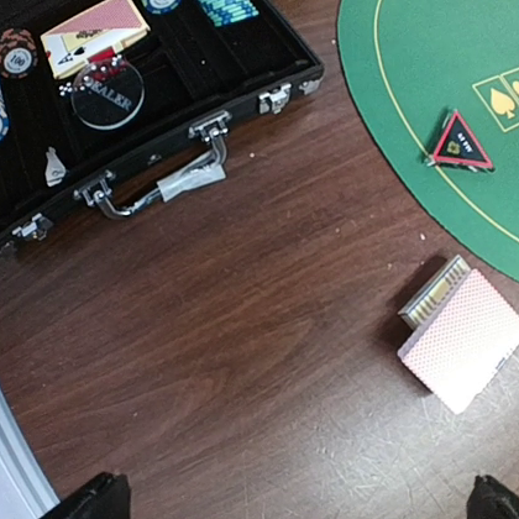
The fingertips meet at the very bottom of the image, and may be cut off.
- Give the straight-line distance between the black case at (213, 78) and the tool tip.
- The black case is located 315 millimeters from the end effector's fingertips.
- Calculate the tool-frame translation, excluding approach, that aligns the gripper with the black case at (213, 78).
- The sideways and vertical offset from the gripper's axis to the black case at (213, 78) is 67 millimeters left and 117 millimeters up.
